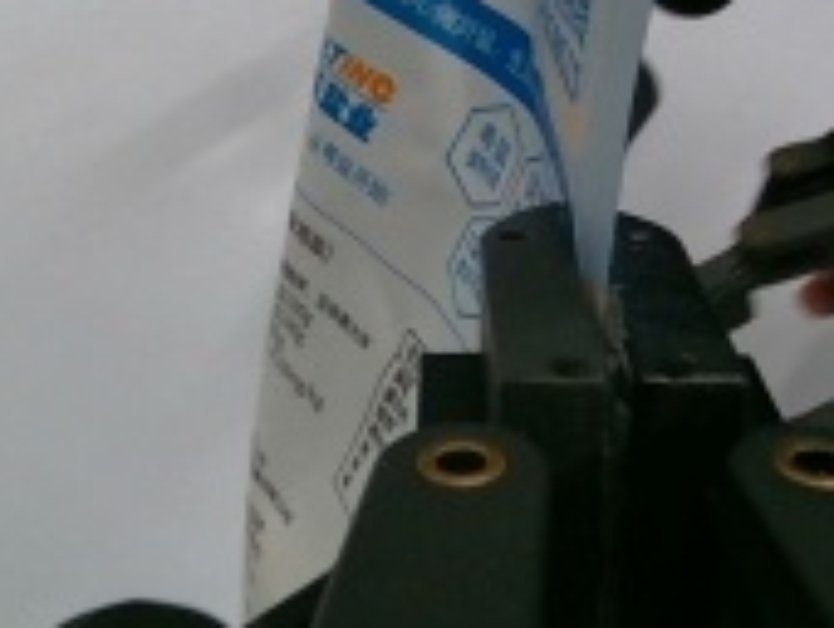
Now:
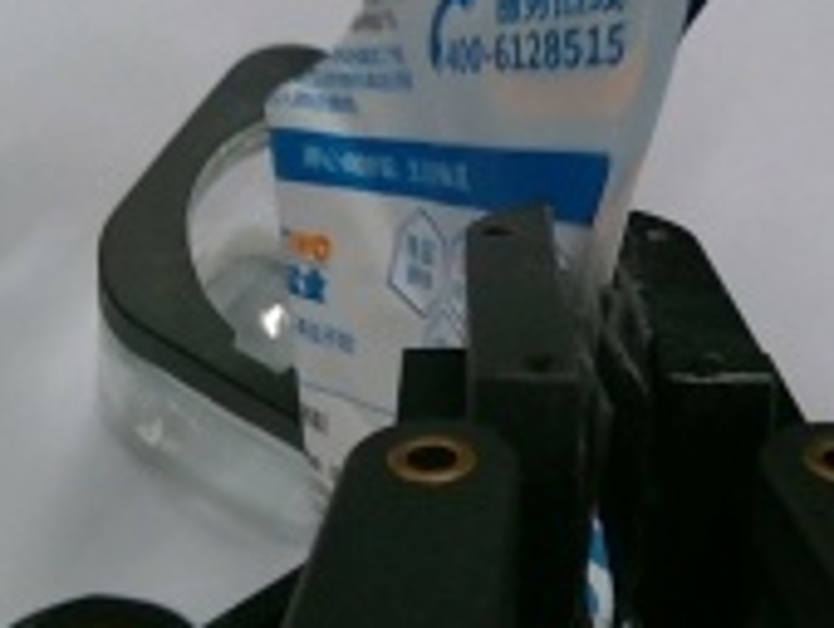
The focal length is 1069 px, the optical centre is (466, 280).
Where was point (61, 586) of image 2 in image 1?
[262, 347]
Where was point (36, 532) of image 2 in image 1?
[246, 308]
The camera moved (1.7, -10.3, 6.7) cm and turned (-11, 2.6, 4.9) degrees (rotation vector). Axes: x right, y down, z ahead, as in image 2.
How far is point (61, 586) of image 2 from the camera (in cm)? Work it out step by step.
Same point in image 1: (262, 347)
Lens distortion: small
Without the rotation = (262, 347) rotated by (11, -2.6, -4.9) degrees = (208, 160)
Parallax in y = 160 - 586 = -426 px
Pixels from centre = 160 - 280 = -120 px
Depth = (focal length * move down - pixels from centre * move ahead) / parallax = (1069 * (-10.3) - (-120) * 6.7) / (-426) = (-11010.7 - (-804)) / (-426) = -10206.7 / (-426) = 24.0 cm
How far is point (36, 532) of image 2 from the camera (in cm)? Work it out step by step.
Same point in image 1: (246, 308)
Lens distortion: small
Without the rotation = (246, 308) rotated by (11, -2.6, -4.9) degrees = (186, 122)
Parallax in y = 122 - 532 = -410 px
Pixels from centre = 122 - 280 = -158 px
Depth = (focal length * move down - pixels from centre * move ahead) / parallax = (1069 * (-10.3) - (-158) * 6.7) / (-410) = (-11010.7 - (-1058.6)) / (-410) = -9952.1 / (-410) = 24.3 cm
